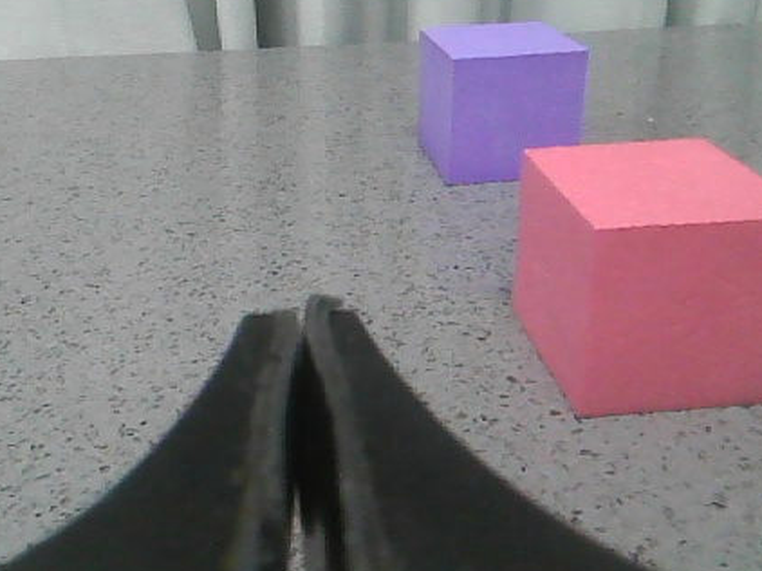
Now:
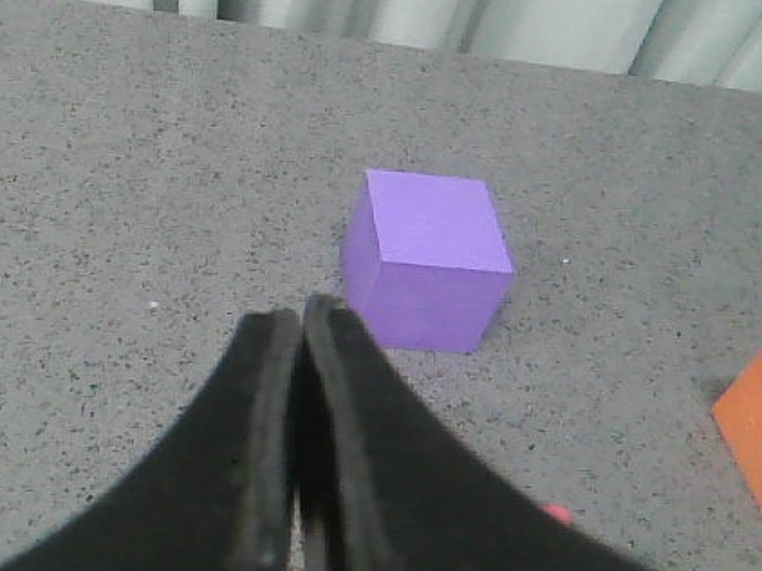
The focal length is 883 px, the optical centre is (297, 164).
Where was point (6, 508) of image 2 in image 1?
[112, 311]
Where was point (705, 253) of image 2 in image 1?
out of view
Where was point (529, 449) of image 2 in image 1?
hidden
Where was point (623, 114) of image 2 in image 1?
[672, 40]
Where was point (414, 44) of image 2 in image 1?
hidden
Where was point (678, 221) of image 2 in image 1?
[757, 84]
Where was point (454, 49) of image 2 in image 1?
hidden
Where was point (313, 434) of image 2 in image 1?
on the gripper
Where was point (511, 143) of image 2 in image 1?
hidden
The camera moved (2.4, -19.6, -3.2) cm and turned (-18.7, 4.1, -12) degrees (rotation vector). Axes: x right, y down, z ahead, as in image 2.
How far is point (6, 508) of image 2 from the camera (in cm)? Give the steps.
In image 1: (112, 311)
Lens distortion: small
Corrected for the turn = (112, 311) rotated by (18.7, -4.1, 12) degrees = (47, -28)
Shift in y = -28 - 508 = -536 px
Pixels from centre = -28 - 164 = -192 px
Depth = (focal length * move down - pixels from centre * move ahead) / shift = (883 * (-19.6) - (-192) * (-3.2)) / (-536) = (-17306.8 - 614.4) / (-536) = -17921.2 / (-536) = 33.4 cm
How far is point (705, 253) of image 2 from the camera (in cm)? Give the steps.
In image 1: out of view, so can't triangulate
Estimated depth: about 51.9 cm
